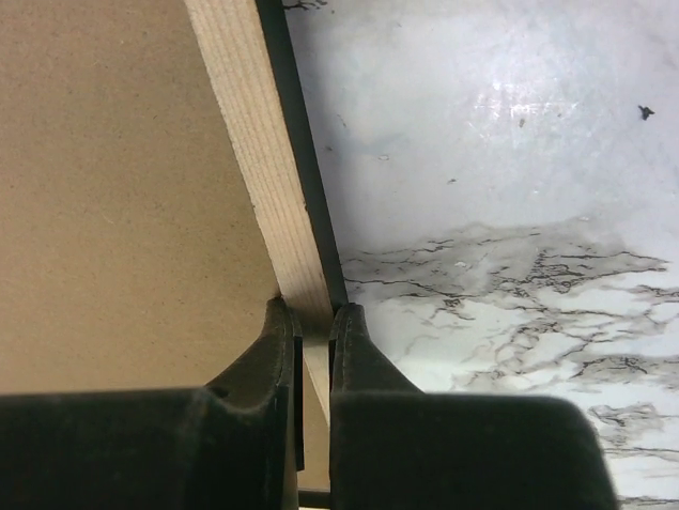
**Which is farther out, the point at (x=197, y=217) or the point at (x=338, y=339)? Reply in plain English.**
The point at (x=197, y=217) is the more distant one.

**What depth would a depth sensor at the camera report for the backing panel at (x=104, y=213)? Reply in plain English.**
It's about 13.4 cm away.

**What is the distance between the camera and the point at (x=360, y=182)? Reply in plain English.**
Approximately 12.7 cm.

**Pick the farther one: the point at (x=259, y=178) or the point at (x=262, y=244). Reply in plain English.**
That would be the point at (x=262, y=244).

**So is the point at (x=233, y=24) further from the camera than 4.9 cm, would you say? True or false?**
true

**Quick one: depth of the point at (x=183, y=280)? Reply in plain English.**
That's 14.7 cm.

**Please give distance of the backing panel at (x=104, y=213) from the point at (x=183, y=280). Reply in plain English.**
About 3.3 cm apart.

